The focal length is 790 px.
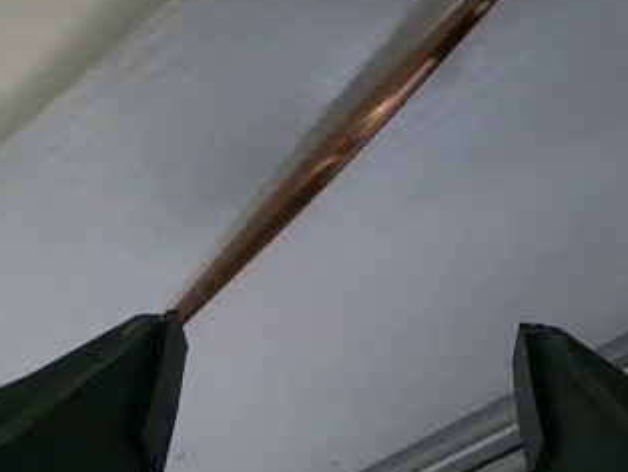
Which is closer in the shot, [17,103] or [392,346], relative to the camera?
[17,103]

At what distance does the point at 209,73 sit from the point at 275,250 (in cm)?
5.3

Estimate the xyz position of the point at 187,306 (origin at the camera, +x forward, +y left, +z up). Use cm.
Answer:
(22.5, 3.5, -2.0)

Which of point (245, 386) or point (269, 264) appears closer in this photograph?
point (269, 264)

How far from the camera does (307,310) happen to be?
22.7 centimetres

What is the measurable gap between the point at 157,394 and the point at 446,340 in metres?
0.112

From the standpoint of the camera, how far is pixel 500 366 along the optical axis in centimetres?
24.2

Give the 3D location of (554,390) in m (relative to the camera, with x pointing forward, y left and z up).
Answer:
(0.125, -0.039, -0.025)

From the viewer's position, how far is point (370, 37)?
0.178 m

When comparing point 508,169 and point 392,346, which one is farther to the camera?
point 392,346

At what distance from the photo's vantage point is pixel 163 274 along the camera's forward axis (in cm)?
21.9

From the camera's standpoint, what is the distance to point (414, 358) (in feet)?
0.784

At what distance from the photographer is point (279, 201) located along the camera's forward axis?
8.00 inches

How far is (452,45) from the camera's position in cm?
17.6

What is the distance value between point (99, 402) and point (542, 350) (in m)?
0.073

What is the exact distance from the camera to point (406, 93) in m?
0.182

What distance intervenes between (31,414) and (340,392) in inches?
6.21

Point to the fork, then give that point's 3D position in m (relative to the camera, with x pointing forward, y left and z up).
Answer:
(396,81), at (0.182, -0.019, 0.036)
